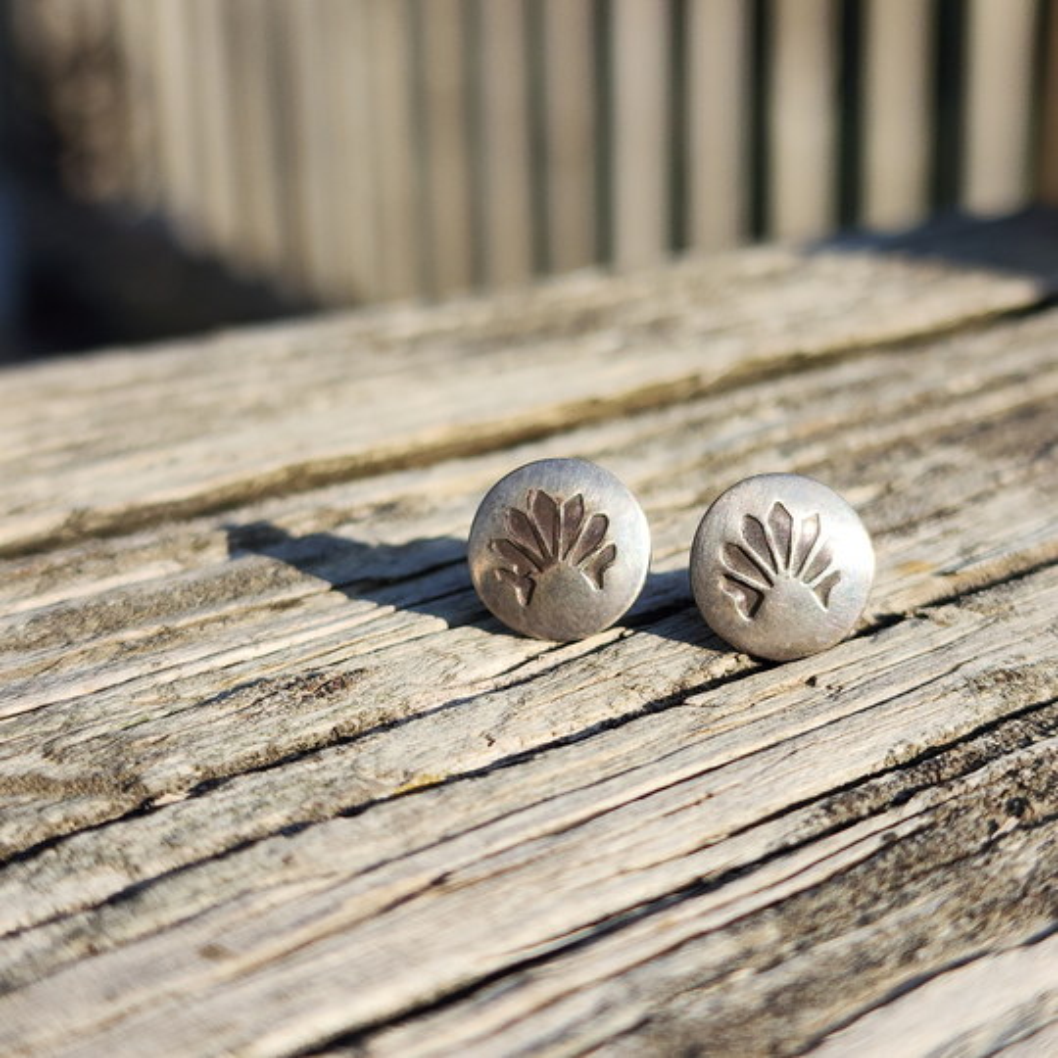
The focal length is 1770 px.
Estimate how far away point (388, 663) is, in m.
0.097
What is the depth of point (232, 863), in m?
0.082
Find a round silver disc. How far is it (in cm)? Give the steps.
Pixel: (782, 567)
Edge pixels: (753, 479), (810, 653)
Size in pixels = √((810 - 753)² + (653 - 479)²) = 183 px
Real size ≈ 1.0 cm
Depth = focal length × real size / size in pixels = 1770 × 1.0 / 183 = 9.7 cm
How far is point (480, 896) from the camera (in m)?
0.080
